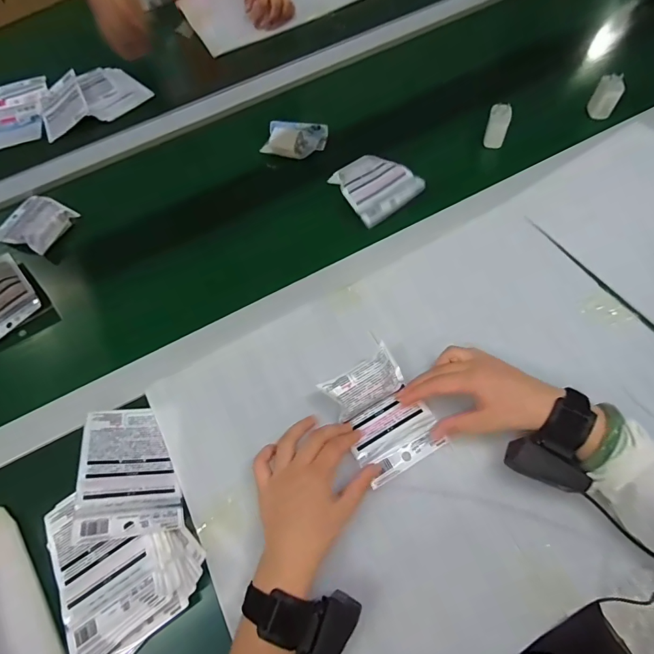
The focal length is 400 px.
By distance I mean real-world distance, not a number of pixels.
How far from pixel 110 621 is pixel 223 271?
42.1 centimetres

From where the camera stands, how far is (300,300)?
0.504 metres

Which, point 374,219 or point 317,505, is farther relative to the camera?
point 374,219

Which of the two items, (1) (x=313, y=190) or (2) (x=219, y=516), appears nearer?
(2) (x=219, y=516)

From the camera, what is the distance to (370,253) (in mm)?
552

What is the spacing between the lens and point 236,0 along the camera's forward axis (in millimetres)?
831

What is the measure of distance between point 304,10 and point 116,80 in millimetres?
404

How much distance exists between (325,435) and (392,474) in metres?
0.083

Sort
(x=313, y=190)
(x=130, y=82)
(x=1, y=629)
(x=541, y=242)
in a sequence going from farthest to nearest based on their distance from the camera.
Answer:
(x=130, y=82) > (x=313, y=190) > (x=541, y=242) > (x=1, y=629)

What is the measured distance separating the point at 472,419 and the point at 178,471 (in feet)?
1.040

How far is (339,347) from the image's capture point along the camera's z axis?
0.497 metres

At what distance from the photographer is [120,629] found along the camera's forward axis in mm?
356

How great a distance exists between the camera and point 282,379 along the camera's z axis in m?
0.478

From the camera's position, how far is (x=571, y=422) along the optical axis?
14.58 inches

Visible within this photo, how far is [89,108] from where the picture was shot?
0.724 m

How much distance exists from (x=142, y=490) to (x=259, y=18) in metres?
0.881

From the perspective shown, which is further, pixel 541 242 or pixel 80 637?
pixel 541 242

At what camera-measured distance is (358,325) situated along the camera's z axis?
0.503 m

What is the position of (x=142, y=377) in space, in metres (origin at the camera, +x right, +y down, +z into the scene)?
(-0.217, 0.060, 0.469)

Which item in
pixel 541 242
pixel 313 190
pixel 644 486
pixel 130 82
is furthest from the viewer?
pixel 130 82

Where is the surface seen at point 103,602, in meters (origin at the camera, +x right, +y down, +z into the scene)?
(-0.209, 0.258, 0.374)

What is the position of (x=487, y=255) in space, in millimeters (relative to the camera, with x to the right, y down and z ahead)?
(216, -96, 537)

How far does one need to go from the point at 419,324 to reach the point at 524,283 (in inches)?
5.88
